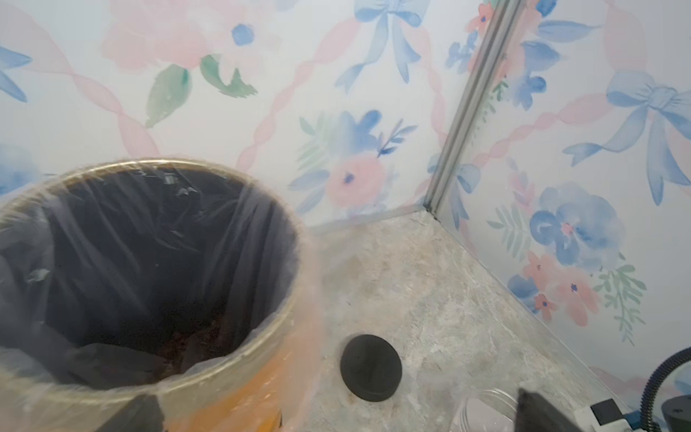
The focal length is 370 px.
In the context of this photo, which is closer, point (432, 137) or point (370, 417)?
point (370, 417)

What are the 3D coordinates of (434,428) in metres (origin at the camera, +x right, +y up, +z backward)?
(0.114, -0.255, -0.486)

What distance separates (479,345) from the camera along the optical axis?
59.7cm

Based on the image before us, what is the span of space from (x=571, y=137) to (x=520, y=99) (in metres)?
0.12

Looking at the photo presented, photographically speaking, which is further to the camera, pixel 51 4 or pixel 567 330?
pixel 567 330

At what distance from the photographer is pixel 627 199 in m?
0.58

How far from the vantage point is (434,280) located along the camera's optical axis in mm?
687

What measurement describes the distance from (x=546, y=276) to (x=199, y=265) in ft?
2.04

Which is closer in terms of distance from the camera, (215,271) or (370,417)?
(215,271)

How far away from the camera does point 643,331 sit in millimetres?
588

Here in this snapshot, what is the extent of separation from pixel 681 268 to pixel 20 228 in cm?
76.4

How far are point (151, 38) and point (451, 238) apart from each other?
24.88 inches

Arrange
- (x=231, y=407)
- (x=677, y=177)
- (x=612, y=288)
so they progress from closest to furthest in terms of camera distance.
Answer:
(x=231, y=407) < (x=677, y=177) < (x=612, y=288)

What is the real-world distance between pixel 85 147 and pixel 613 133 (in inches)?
29.91

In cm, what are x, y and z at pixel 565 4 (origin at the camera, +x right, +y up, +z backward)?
(36.3, 32.8, -60.0)

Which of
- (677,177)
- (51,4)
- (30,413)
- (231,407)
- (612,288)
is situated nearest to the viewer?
(30,413)

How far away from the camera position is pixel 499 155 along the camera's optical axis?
74.8 cm

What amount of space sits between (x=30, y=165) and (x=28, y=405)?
381mm

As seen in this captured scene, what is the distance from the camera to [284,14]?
0.49 metres

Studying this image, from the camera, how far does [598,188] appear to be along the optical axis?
23.86 inches

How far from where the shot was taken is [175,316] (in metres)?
0.45

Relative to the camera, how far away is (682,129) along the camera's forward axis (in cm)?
50.5

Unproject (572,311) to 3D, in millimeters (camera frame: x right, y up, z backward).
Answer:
(408, -159, -674)
